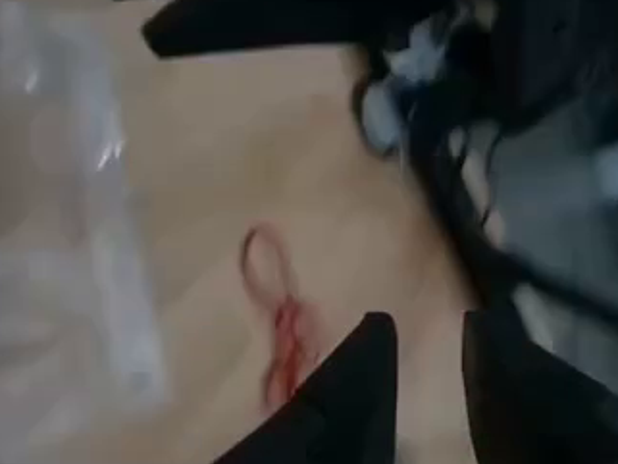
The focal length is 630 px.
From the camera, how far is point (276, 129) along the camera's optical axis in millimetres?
389

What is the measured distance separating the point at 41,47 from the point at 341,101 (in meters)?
0.251

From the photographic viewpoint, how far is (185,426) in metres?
0.265

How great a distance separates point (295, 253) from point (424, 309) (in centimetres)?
16.6

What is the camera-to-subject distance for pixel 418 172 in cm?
55.9

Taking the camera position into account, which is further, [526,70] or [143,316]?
[143,316]

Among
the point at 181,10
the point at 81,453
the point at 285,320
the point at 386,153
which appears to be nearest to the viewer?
the point at 181,10

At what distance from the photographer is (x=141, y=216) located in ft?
0.915

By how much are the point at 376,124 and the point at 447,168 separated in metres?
0.113

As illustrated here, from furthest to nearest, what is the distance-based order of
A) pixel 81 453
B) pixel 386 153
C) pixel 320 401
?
pixel 386 153 > pixel 81 453 > pixel 320 401

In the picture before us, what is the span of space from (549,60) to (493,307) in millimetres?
462

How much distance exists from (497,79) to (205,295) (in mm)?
177

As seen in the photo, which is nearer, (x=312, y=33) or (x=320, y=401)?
(x=320, y=401)

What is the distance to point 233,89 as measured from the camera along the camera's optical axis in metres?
0.364

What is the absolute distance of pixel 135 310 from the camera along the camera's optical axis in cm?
26.3

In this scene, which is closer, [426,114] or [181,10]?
[181,10]

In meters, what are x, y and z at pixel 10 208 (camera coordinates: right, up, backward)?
(-0.104, 0.008, -0.230)

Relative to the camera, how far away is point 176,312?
0.280 meters

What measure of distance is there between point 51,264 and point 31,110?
0.061 m

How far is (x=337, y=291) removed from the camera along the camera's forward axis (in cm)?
39.2

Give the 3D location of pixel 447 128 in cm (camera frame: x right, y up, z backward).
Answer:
(12.1, 9.0, -53.2)

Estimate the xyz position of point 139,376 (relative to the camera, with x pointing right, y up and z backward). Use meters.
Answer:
(-0.066, -0.057, -0.254)

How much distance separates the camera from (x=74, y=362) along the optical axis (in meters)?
0.233
